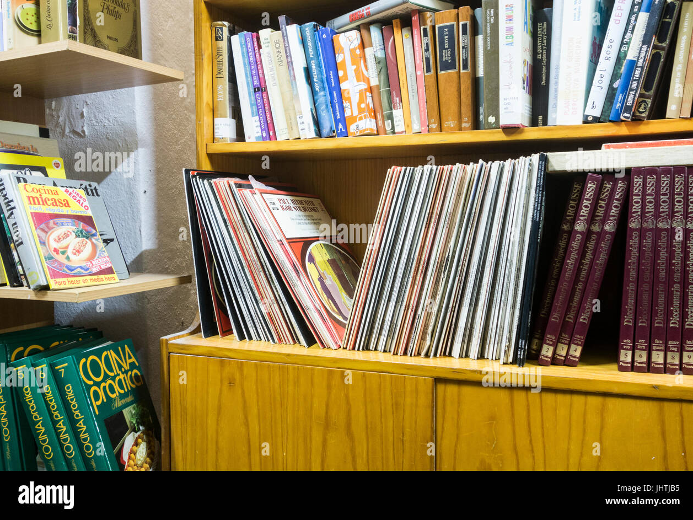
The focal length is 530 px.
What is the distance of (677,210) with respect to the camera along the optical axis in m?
0.85

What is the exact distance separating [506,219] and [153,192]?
107cm

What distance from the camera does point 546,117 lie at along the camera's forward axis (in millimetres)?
977

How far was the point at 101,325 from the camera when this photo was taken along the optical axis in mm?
1682

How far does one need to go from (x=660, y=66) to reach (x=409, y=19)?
0.46 meters

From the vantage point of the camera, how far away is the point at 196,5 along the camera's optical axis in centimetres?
118

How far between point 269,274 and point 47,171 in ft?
2.16

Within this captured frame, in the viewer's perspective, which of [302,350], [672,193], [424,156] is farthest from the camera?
[424,156]

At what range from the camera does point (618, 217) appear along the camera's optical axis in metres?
0.89

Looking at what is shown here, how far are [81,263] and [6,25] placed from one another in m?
0.54

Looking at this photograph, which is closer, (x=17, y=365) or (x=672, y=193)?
(x=672, y=193)

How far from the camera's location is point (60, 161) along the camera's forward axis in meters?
1.35

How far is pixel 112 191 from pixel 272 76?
748 mm

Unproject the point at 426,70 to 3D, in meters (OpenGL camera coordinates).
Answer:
(0.16, 0.37, -1.03)

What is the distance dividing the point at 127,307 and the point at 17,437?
51 cm

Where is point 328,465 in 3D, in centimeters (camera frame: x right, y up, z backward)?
(-3, -39, -101)

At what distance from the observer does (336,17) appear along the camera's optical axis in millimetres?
1263

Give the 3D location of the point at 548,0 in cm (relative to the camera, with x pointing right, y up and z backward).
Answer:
(41, 53, -108)

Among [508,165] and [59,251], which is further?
[59,251]

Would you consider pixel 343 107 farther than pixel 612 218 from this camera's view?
Yes

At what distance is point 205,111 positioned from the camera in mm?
1177

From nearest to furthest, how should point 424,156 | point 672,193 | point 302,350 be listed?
point 672,193, point 302,350, point 424,156

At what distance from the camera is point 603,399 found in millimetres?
851
